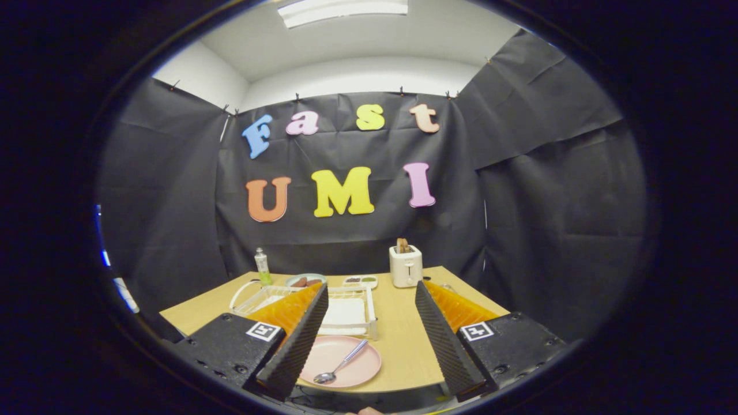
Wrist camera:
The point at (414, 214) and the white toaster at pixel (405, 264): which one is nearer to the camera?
The white toaster at pixel (405, 264) is nearer the lens.
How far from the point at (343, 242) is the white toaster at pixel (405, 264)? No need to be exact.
Straight line: 0.45 metres.
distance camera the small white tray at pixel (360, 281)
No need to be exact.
Roughly 0.79 metres from the viewpoint.
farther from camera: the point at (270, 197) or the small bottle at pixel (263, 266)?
Probably the point at (270, 197).
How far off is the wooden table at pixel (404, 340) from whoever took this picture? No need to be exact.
It's 0.34 metres away.
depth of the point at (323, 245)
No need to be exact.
I'd estimate 1.03 metres.
